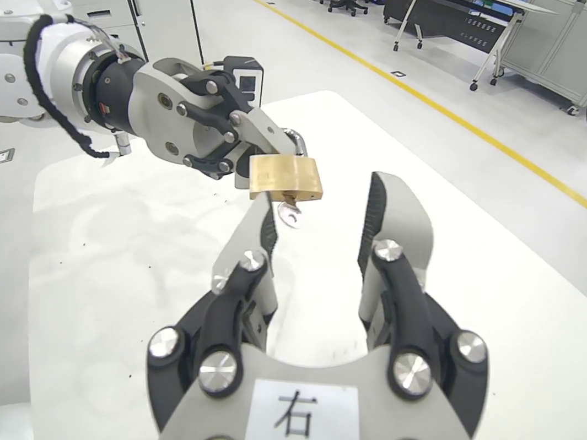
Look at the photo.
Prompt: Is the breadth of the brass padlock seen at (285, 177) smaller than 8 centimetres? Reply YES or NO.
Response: YES

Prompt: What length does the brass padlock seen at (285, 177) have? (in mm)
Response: Best guess, 48 millimetres.

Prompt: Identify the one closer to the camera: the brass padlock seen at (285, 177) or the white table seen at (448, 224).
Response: It's the brass padlock.

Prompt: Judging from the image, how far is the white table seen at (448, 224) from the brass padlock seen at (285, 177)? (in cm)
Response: Just about 31.2 centimetres.

